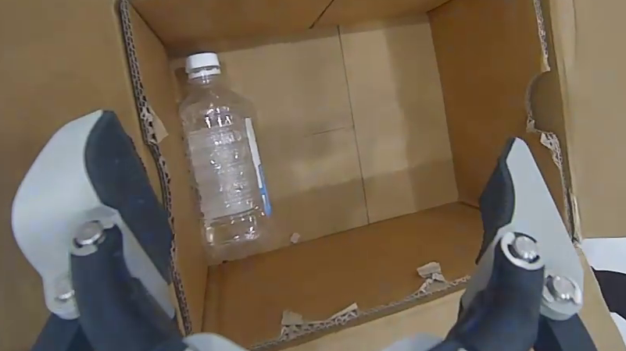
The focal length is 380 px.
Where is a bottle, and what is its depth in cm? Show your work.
Location: (216, 118)
Endpoints: (205, 53), (242, 245)
Size in the image = √((242 - 205)² + (245 - 53)²) = 196 px
Physical size ≈ 17.2 cm
Distance from the camera = focal length · physical size / size in the image = 380 · 17.2 / 196 = 33.3 cm
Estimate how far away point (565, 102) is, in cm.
28.1
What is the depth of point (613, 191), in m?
0.276
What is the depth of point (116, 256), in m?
0.079
